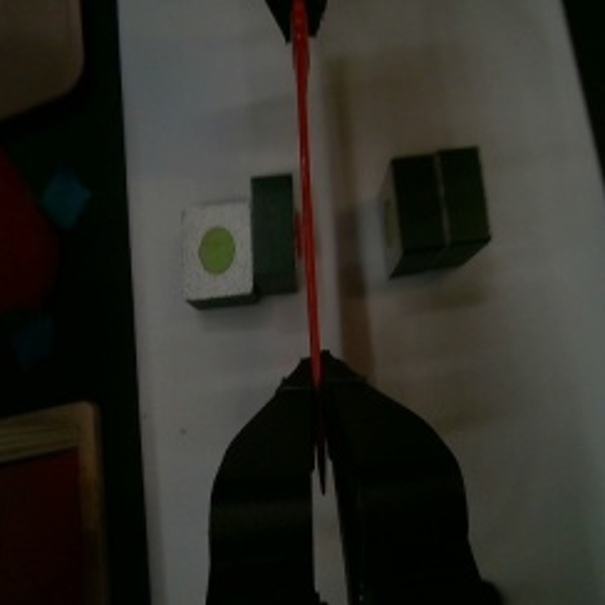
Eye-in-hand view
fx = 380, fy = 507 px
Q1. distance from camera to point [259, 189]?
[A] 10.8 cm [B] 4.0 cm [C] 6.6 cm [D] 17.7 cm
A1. D

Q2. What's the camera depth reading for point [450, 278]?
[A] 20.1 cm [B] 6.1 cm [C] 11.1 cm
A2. A

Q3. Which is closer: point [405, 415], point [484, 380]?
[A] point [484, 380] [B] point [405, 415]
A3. B

